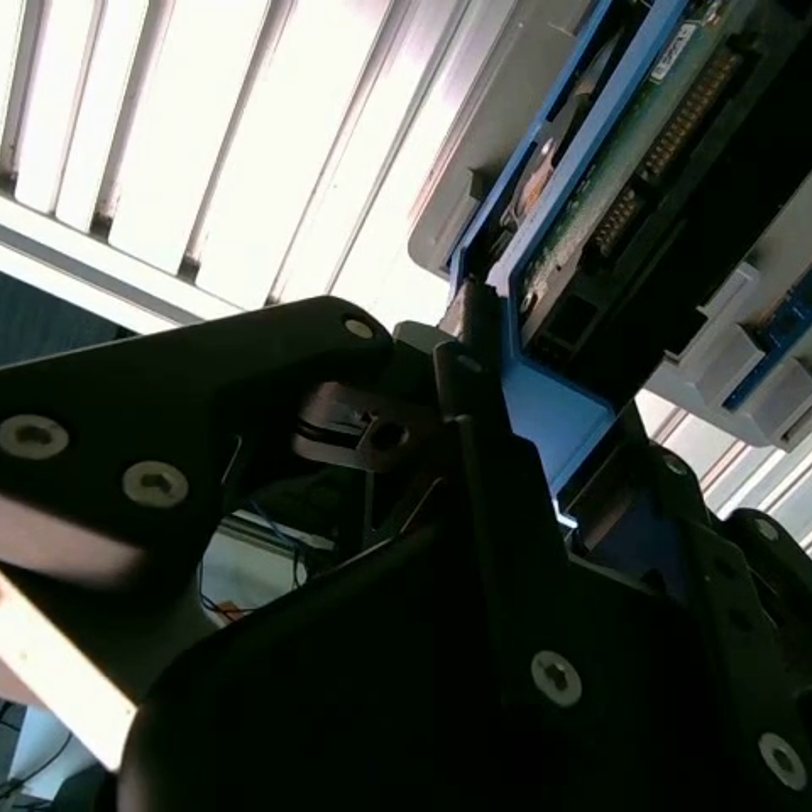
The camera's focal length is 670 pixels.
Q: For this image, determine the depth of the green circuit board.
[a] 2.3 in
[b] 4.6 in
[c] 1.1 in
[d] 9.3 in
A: b
